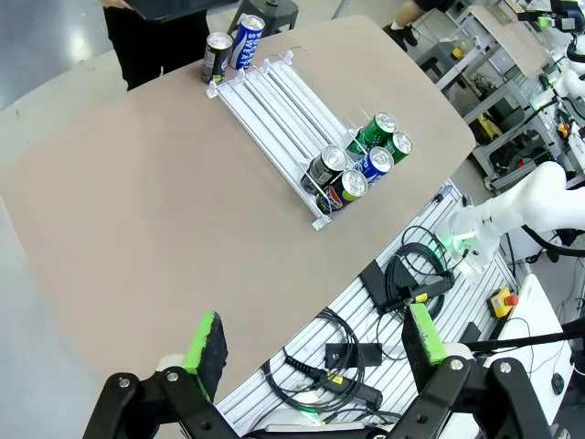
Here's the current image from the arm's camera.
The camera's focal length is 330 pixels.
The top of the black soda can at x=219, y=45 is 11.6 centimetres above the table.
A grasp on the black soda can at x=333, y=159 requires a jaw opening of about 4.9 centimetres.
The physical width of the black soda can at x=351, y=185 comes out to 4.7 centimetres.
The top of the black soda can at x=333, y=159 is 13.0 centimetres above the table.
